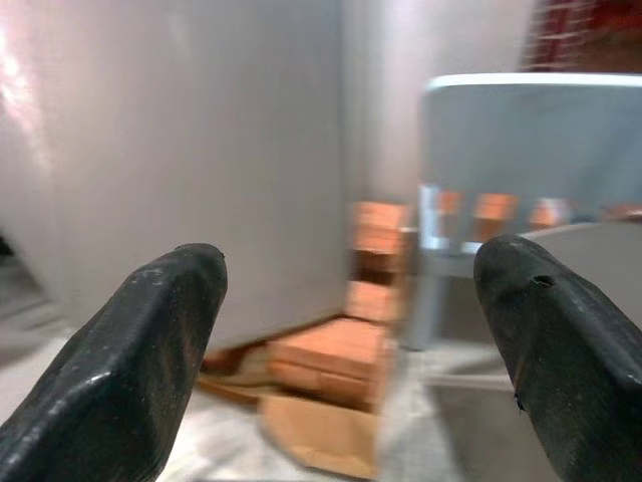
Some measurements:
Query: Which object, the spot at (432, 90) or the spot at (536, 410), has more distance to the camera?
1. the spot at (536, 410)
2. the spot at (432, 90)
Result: 2. the spot at (432, 90)
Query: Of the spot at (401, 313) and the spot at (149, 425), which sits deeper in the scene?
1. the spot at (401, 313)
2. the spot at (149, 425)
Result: 1. the spot at (401, 313)
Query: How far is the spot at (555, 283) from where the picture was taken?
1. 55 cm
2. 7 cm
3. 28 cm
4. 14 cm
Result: 2. 7 cm
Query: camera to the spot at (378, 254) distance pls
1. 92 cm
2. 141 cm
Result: 1. 92 cm
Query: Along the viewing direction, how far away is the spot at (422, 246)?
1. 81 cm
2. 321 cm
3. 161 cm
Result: 1. 81 cm
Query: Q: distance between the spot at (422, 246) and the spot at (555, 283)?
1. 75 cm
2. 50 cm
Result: 1. 75 cm
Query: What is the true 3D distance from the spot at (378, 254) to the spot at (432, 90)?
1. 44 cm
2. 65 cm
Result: 1. 44 cm
